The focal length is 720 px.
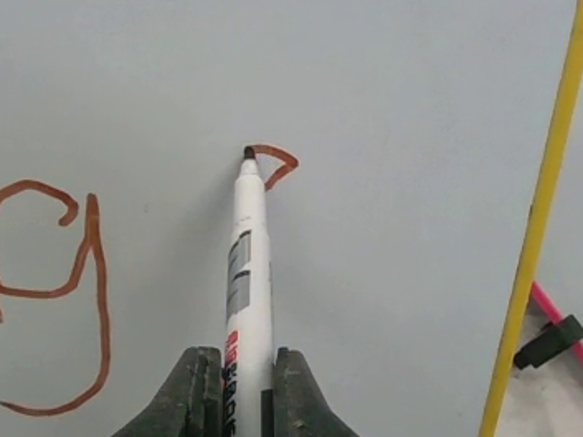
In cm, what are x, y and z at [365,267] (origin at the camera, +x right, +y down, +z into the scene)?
(2.2, 1.5, 21.8)

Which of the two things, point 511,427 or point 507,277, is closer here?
point 507,277

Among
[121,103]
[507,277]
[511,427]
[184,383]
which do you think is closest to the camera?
[184,383]

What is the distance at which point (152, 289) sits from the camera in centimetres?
20.8

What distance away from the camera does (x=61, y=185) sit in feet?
0.624

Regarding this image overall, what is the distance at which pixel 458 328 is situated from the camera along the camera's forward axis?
0.235m

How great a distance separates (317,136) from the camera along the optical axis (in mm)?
197

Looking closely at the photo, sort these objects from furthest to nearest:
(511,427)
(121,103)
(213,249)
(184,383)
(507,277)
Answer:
(511,427) → (507,277) → (213,249) → (121,103) → (184,383)

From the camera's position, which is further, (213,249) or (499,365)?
(499,365)

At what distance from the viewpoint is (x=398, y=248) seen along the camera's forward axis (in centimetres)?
21.7

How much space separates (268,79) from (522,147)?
77 mm

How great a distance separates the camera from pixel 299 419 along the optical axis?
0.099 metres

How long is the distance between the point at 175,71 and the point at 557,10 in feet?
0.331

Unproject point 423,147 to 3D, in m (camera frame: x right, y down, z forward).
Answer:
(0.037, -0.020, 0.204)

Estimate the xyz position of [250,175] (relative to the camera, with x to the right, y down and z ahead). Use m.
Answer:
(-0.011, -0.011, 0.188)

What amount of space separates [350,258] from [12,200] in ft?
0.318

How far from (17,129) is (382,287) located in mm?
114

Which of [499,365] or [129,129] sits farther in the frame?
[499,365]

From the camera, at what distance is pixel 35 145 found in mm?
184

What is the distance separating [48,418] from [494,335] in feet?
0.485

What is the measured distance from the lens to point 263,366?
0.436 feet

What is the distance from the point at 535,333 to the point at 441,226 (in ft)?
0.673

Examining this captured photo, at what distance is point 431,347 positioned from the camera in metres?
0.236
